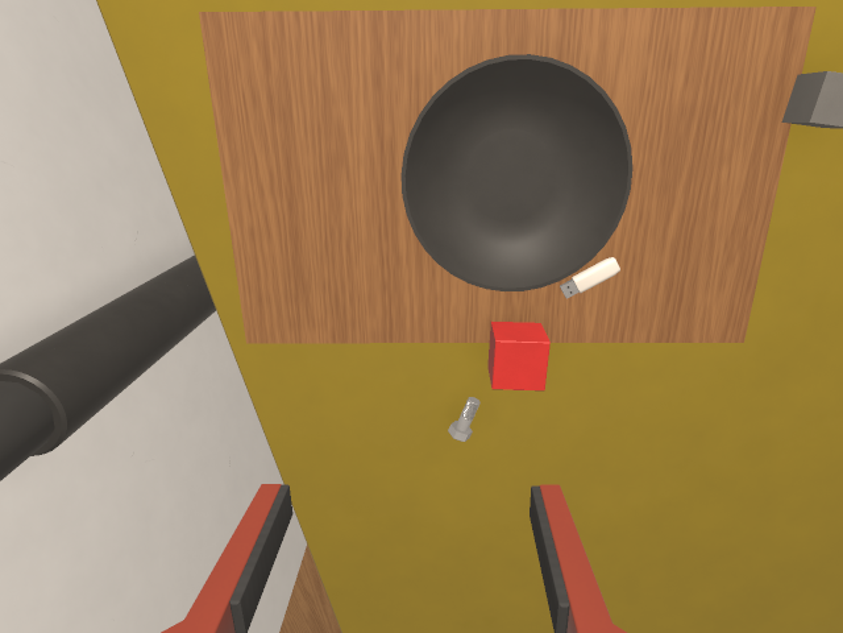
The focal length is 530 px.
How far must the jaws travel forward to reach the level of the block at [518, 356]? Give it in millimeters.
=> Approx. 266 millimeters.
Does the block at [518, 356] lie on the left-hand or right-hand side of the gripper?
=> Right.
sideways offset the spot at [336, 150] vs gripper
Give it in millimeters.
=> Left: 75 millimeters.
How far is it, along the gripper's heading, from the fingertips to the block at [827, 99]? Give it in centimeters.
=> Approx. 27.7 centimeters.
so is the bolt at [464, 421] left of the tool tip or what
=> No.
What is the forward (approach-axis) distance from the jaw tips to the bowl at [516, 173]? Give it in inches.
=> Approx. 12.0 inches.
